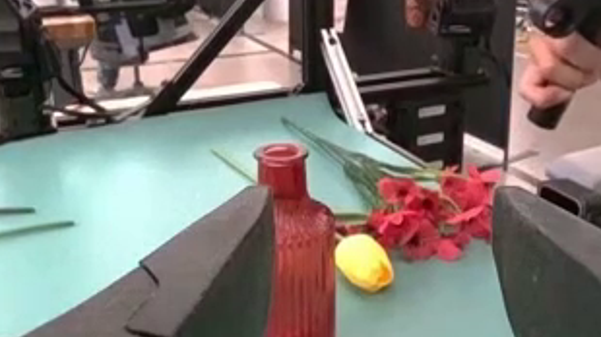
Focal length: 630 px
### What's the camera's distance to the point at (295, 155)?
About 34.4 centimetres

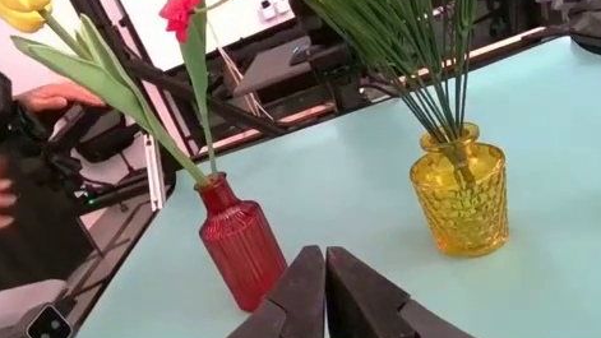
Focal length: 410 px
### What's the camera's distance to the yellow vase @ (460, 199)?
About 30.9 centimetres

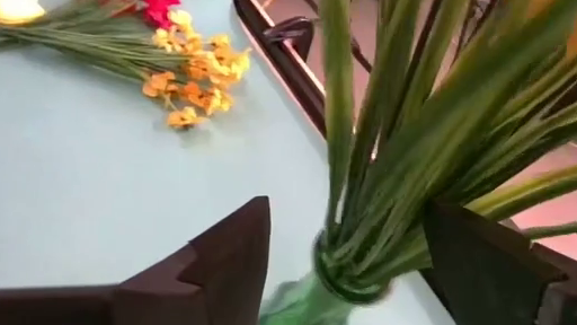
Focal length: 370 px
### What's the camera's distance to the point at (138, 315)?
About 4.2 centimetres

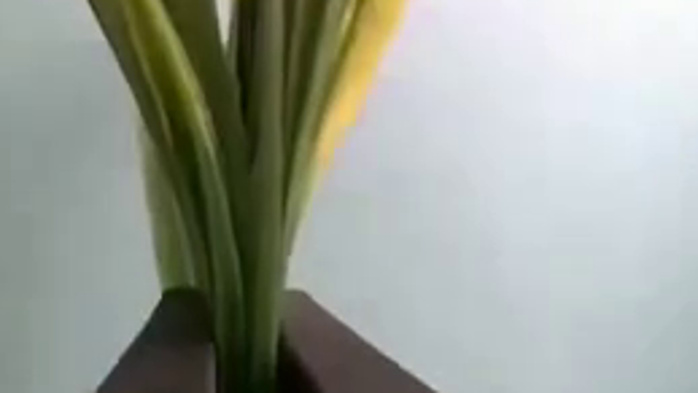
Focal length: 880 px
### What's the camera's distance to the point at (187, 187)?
About 9.4 centimetres

